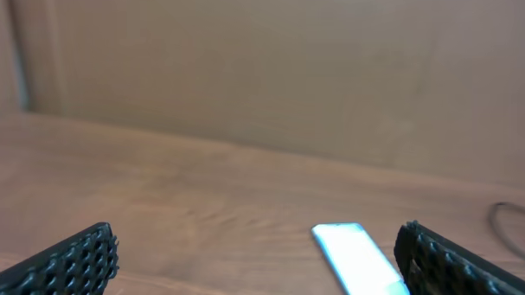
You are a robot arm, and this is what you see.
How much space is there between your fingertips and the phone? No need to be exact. 298 mm
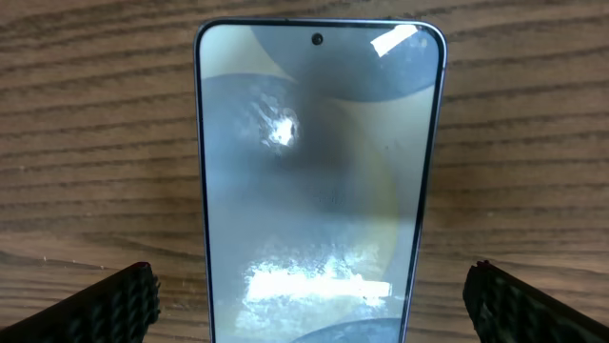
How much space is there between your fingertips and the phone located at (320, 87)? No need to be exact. 60 mm
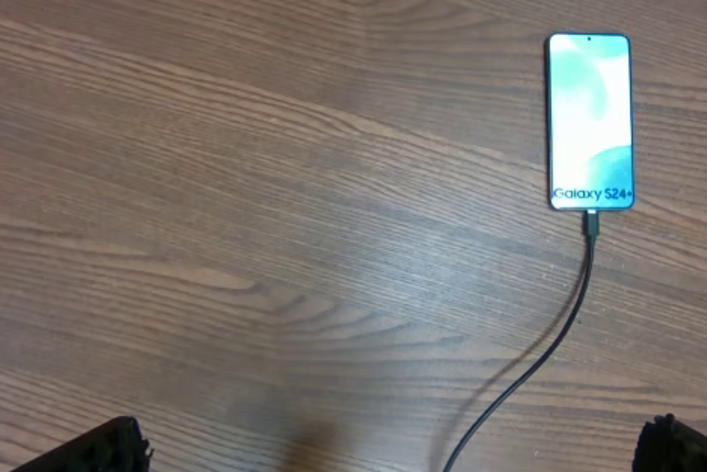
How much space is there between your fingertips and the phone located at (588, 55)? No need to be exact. 441 mm
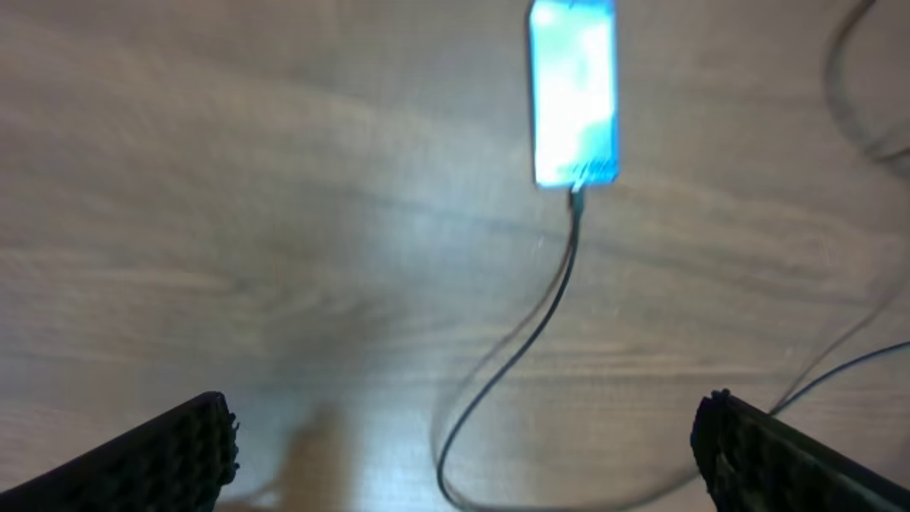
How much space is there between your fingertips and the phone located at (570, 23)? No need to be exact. 394 mm
